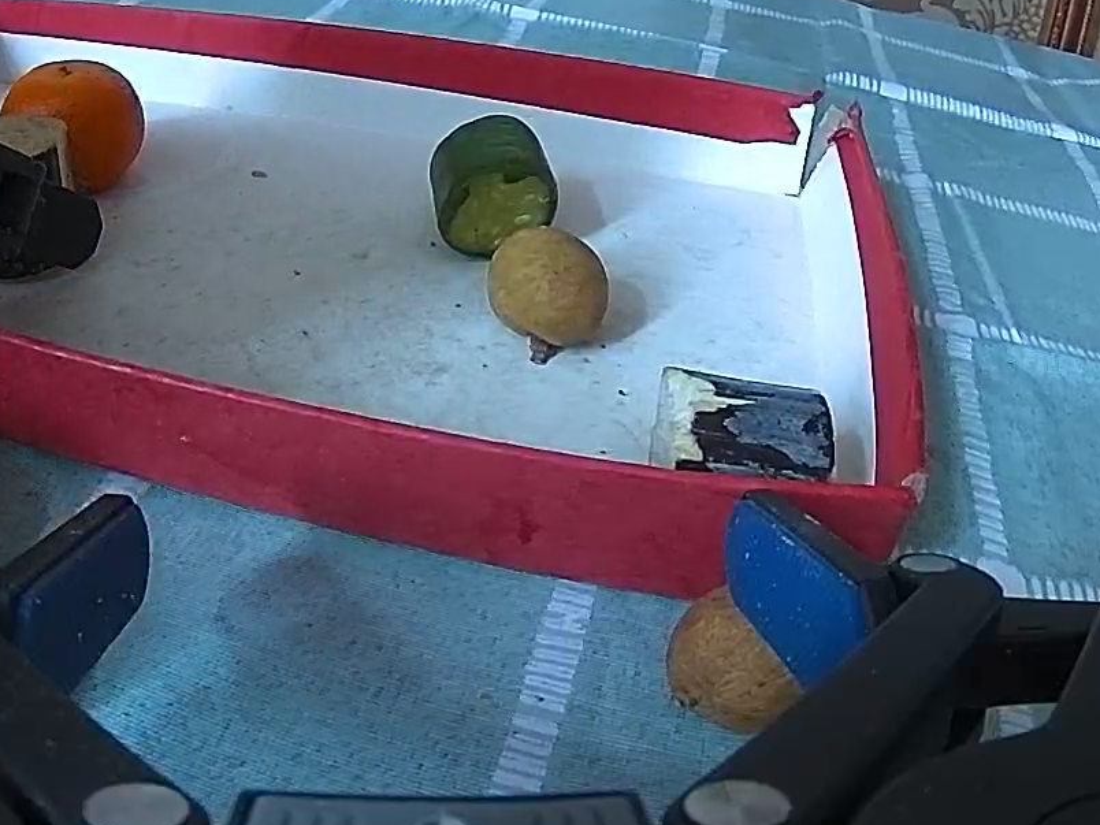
the tan round fruit at pixel (x=543, y=275) - width - 3.2 cm
the tan round fruit at pixel (x=543, y=275) camera distance - 23.8 cm
spatial distance the tan round fruit at pixel (x=543, y=275) to the tray at pixel (x=270, y=337) - 6.7 cm
depth of the tray - 24.5 cm
